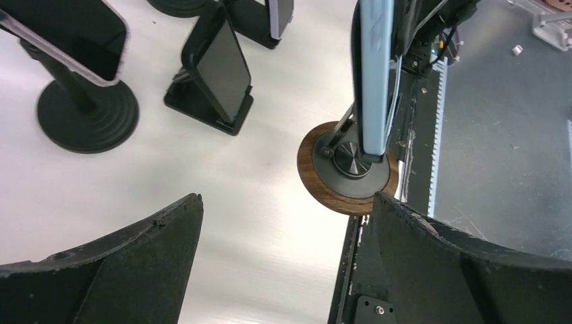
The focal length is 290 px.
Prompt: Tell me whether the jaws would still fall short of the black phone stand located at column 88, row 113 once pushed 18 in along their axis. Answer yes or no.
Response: no

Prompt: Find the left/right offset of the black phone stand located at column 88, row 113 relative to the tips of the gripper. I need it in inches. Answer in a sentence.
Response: The sideways correction needed to align the end effector with the black phone stand located at column 88, row 113 is 9.8 in to the left.

